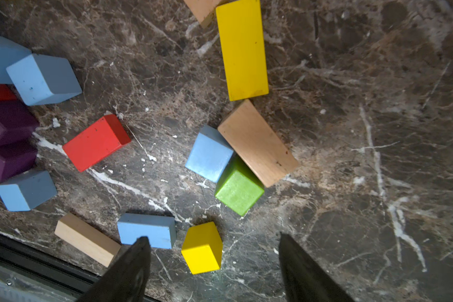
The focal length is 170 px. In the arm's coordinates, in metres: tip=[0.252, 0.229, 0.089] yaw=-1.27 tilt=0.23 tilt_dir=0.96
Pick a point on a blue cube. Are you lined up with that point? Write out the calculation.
Blue cube: at (209, 154)
Where the gripper would land: (223, 194)
Gap right in the image ~ -0.011 m
Gap up in the image ~ 0.032 m
Image right, in the arm's axes = (cos(yaw), sin(yaw)) = (cos(-1.27), sin(-1.27)) = (0.296, -0.955)
Image up, in the arm's axes = (-sin(yaw), cos(yaw)) = (0.955, 0.296)
Move = gap right * image right + gap up * image up = -0.011 * (0.296, -0.955) + 0.032 * (0.955, 0.296) = (0.027, 0.020) m
New position = tip + move = (0.252, 0.229) + (0.027, 0.020) = (0.279, 0.249) m
Length of the move = sqrt(0.027**2 + 0.020**2) = 0.034 m
Lined up (within 0.02 m)? 0.034 >= 0.02, so no
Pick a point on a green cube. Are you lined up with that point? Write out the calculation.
Green cube: at (237, 189)
Where the gripper would land: (223, 194)
Gap right in the image ~ 0.011 m
Gap up in the image ~ 0.006 m
Image right, in the arm's axes = (cos(yaw), sin(yaw)) = (cos(-1.27), sin(-1.27)) = (0.296, -0.955)
Image up, in the arm's axes = (-sin(yaw), cos(yaw)) = (0.955, 0.296)
Move = gap right * image right + gap up * image up = 0.011 * (0.296, -0.955) + 0.006 * (0.955, 0.296) = (0.009, -0.009) m
New position = tip + move = (0.252, 0.229) + (0.009, -0.009) = (0.261, 0.220) m
Length of the move = sqrt(0.009**2 + (-0.009)**2) = 0.013 m
Lined up (within 0.02 m)? 0.013 < 0.02, so yes
